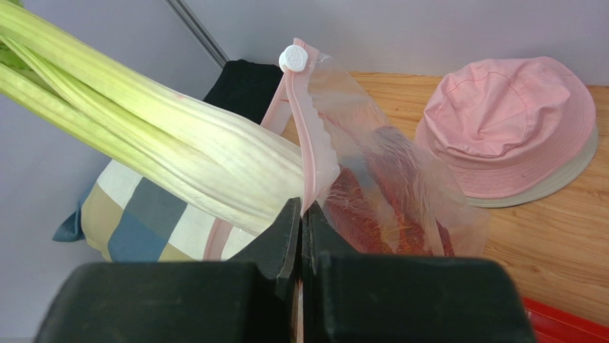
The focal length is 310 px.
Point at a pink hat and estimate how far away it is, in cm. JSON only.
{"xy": [508, 123], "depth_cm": 41.4}
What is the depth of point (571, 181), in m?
0.452
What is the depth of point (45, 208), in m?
0.712
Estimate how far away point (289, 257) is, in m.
0.081
